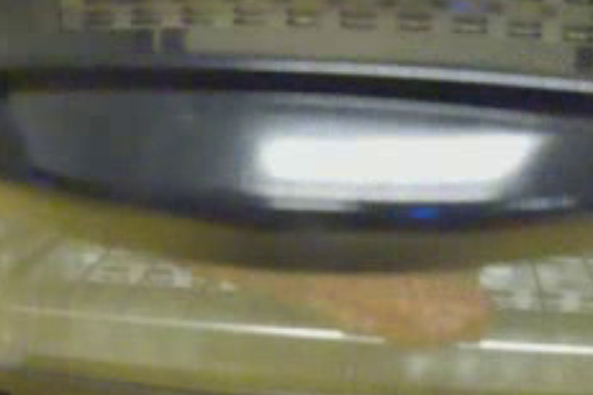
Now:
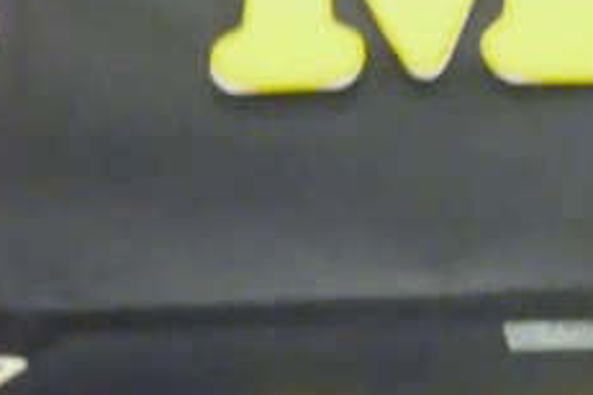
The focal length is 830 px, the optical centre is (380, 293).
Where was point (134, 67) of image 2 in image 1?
out of view
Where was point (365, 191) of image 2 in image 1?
out of view
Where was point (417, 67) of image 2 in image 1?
out of view
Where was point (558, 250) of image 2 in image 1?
out of view
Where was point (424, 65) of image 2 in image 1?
out of view
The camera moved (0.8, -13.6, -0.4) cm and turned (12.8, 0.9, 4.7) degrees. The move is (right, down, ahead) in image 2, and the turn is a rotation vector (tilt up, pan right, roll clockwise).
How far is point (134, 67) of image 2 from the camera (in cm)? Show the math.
In image 1: out of view, so can't triangulate
Depth ≈ 58.8 cm
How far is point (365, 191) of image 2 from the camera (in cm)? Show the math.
In image 1: out of view, so can't triangulate
Depth ≈ 60.9 cm
